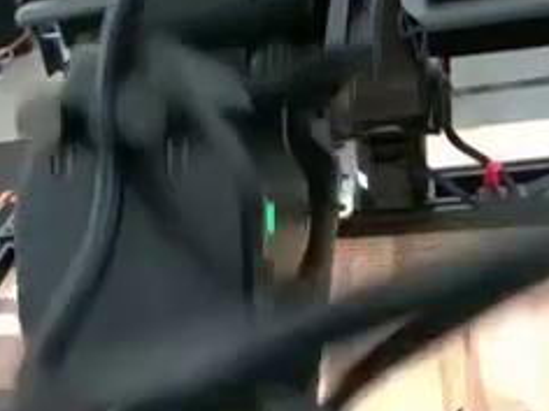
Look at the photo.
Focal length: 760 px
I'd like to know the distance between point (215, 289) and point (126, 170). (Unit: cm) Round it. Straight line: 3 centimeters.
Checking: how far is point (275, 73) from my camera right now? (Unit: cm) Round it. About 21 centimeters.
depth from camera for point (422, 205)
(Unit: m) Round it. Its depth is about 0.66 meters.
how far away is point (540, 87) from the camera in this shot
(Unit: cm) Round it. Looks like 276 centimeters.
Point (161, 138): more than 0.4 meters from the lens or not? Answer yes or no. no
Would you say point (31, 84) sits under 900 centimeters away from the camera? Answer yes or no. yes
